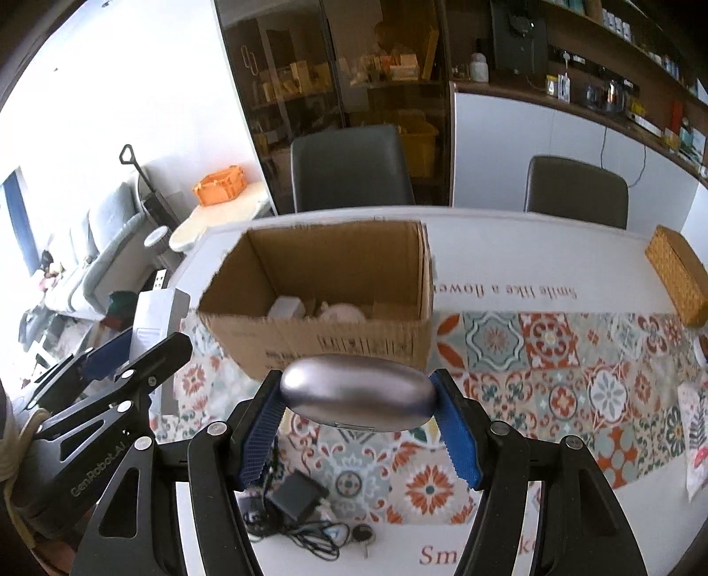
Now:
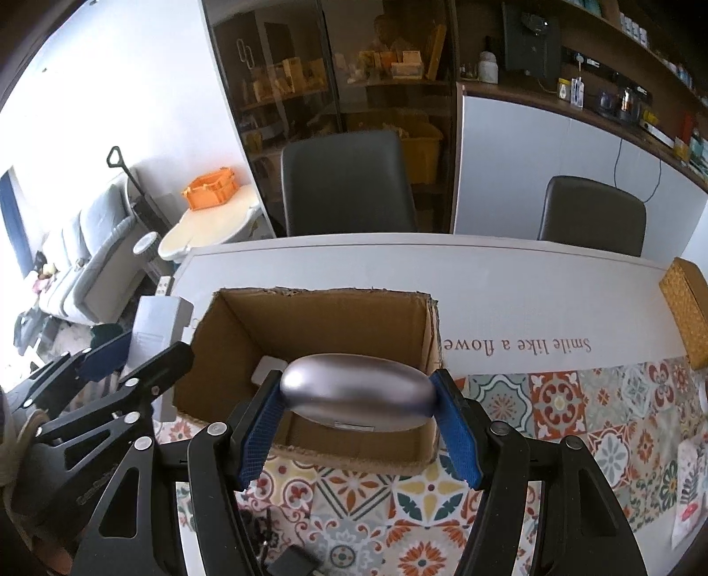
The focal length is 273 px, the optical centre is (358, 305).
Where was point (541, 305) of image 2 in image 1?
[527, 261]
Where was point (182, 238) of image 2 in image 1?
[192, 231]
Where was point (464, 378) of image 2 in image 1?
[458, 315]
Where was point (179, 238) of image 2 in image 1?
[189, 231]
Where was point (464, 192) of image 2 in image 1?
[459, 181]
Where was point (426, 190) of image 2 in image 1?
[424, 182]
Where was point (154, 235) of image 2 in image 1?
[164, 229]
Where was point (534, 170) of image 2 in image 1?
[524, 160]
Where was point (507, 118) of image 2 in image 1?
[496, 112]
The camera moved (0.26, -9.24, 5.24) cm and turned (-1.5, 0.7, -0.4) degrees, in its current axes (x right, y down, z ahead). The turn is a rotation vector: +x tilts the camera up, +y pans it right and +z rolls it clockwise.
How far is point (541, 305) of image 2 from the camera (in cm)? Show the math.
In image 1: (527, 261)
Lens distortion: too large to triangulate
Estimated depth ≈ 38.4 cm
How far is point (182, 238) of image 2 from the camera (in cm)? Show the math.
In image 1: (192, 231)
Lens distortion: too large to triangulate
Estimated depth ≈ 116.3 cm
